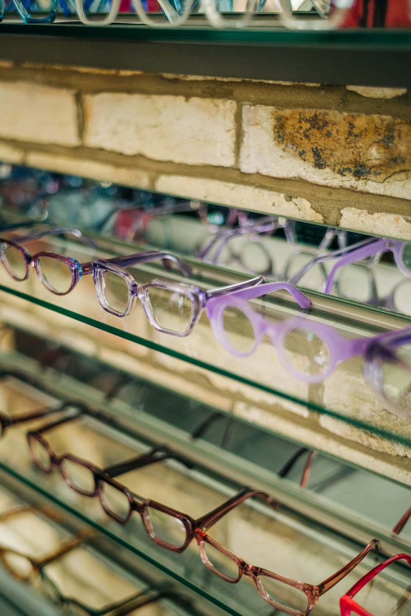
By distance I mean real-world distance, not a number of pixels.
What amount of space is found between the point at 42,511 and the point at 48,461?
10cm

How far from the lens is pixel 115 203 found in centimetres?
100

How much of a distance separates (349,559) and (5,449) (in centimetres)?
65

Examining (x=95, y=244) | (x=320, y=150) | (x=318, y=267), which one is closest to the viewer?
(x=320, y=150)

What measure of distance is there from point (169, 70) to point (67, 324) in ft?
2.10

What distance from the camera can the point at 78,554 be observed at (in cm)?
83

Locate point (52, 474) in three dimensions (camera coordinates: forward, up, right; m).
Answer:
(0.88, -0.29, -0.27)

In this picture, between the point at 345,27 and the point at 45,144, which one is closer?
the point at 345,27

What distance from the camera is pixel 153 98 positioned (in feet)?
2.30

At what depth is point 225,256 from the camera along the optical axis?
2.66 feet

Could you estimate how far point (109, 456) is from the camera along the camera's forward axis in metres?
0.88

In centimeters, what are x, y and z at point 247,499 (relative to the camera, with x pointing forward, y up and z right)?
(76, -29, 6)

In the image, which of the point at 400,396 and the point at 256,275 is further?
the point at 256,275

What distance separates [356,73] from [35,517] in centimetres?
88

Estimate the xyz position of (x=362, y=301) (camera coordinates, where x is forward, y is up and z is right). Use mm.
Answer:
(633, 8, 199)

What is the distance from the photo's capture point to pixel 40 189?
1.13 m

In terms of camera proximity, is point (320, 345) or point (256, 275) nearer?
point (320, 345)

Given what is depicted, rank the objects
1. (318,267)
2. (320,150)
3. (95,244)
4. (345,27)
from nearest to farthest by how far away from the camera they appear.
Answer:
(345,27), (320,150), (318,267), (95,244)

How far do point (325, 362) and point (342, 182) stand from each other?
0.21m

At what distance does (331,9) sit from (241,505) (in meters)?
0.65

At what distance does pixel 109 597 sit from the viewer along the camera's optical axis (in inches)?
30.4

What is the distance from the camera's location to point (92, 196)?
1.05 metres

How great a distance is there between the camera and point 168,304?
0.61m
